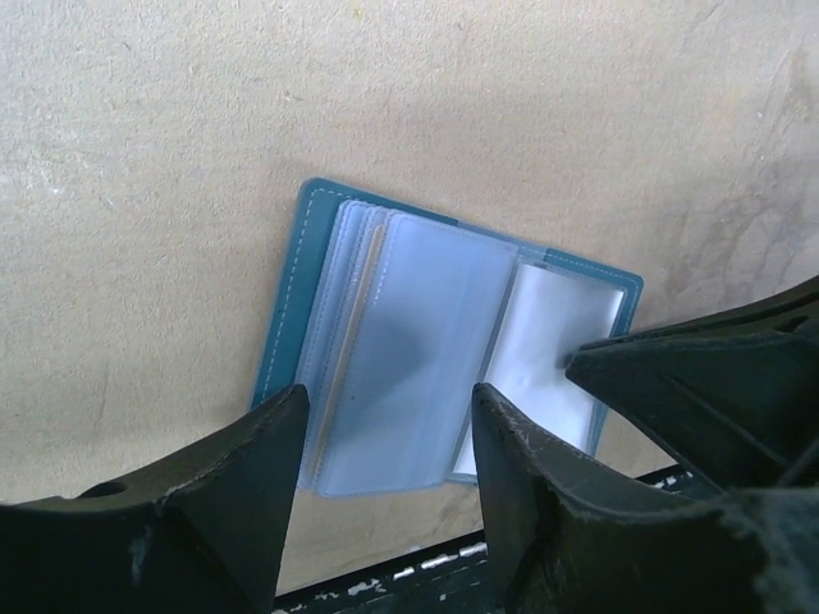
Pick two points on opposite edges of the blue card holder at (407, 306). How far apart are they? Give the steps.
Actual span ≈ 10.4 cm
Opposite edges: (400, 490), (474, 227)
Span in the image = √((474 - 400)² + (490 - 227)²) = 273 px
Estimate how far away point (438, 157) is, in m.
0.175
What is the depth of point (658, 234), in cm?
22.1
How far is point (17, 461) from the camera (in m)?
0.150
